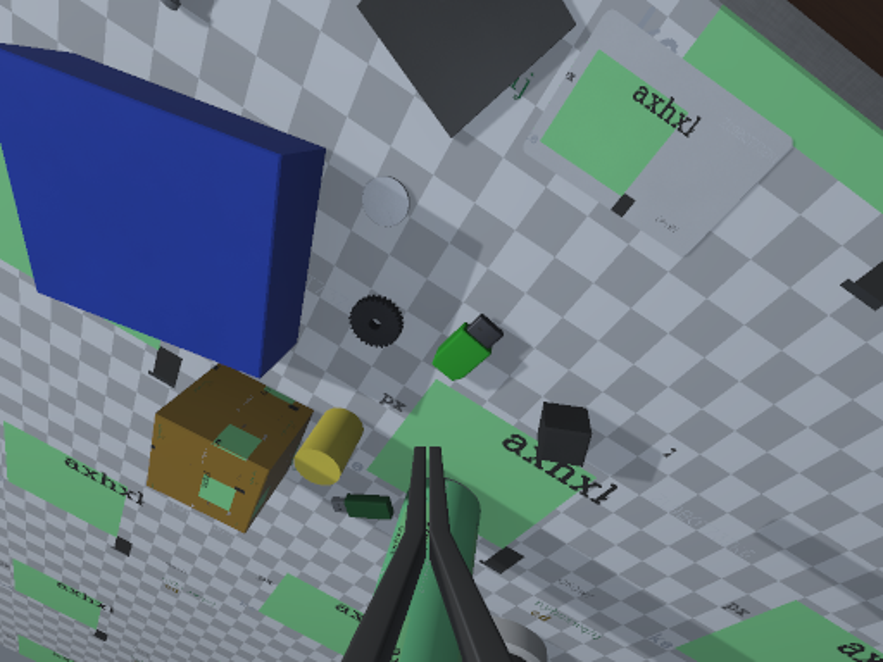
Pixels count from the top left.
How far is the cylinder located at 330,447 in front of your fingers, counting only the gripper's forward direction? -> ~2.5 inches
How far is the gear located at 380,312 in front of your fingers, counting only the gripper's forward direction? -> ~3.6 inches
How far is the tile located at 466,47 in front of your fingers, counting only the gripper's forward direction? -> ~3.9 inches
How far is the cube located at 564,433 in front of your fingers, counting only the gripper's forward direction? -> ~1.8 inches
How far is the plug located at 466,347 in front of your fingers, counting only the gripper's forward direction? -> ~3.0 inches
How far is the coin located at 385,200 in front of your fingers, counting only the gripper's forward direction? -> ~4.0 inches
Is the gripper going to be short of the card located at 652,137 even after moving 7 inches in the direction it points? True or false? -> false
